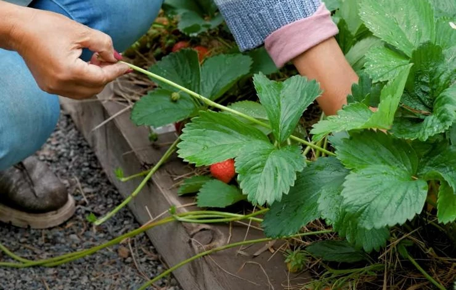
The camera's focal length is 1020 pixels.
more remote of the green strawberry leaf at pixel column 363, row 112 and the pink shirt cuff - the pink shirt cuff
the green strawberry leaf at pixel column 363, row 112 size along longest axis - 0.12 m
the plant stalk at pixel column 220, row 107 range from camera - 1.35 m
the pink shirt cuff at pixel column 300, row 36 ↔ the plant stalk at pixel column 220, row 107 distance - 0.15 m
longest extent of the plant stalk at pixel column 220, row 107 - 0.31 m
